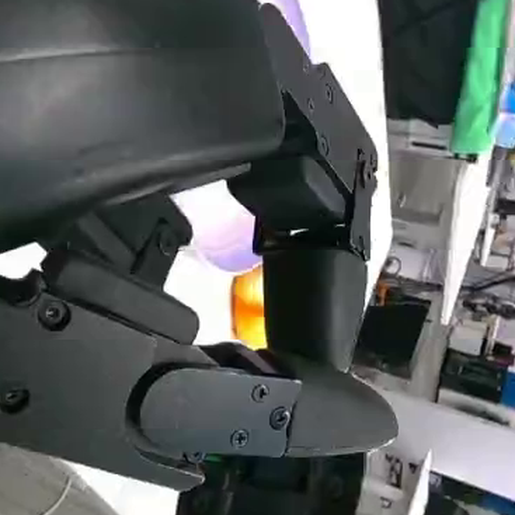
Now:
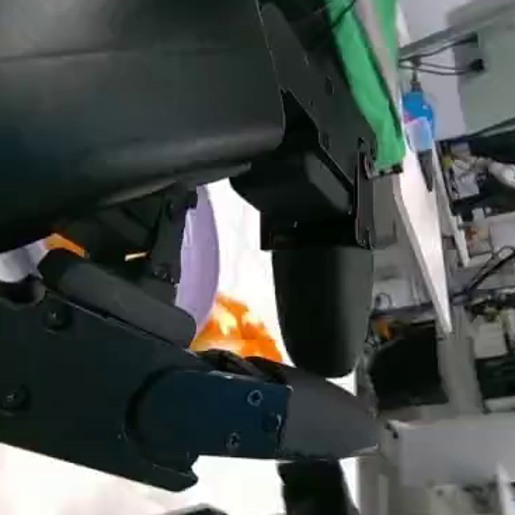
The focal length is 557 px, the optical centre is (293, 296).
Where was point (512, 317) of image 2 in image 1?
[498, 324]
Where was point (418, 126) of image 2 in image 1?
[507, 122]
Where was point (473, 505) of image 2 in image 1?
[387, 474]
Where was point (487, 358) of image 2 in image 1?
[458, 351]
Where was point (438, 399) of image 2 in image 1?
[402, 373]
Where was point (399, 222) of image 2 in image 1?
[448, 206]
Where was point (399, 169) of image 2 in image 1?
[473, 158]
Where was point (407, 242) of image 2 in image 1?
[447, 227]
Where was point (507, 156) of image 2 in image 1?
out of view
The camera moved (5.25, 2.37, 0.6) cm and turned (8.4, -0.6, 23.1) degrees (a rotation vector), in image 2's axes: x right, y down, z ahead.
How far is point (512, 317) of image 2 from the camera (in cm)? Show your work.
Same point in image 1: (498, 324)
Lens distortion: small
With the camera's turn undone = (498, 324) rotated by (-8.4, 0.6, -23.1) degrees = (517, 319)
Parallax in x = 517 - 512 = 5 px, too small to triangulate
Depth by eye ≈ 485.3 cm
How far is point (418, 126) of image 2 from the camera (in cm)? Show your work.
Same point in image 1: (507, 122)
Lens distortion: small
With the camera's turn undone = (507, 122) rotated by (-8.4, 0.6, -23.1) degrees = (438, 139)
Parallax in x = 438 - 418 = 20 px
Pixels from centre = 438 - 293 = 145 px
Depth = (focal length · move right - pixels from centre · move ahead) / parallax = (557 · 5.25 - 145 · 0.6) / 20 = (2924.25 - 87) / 20 = 2837.25 / 20 = 141.9 cm
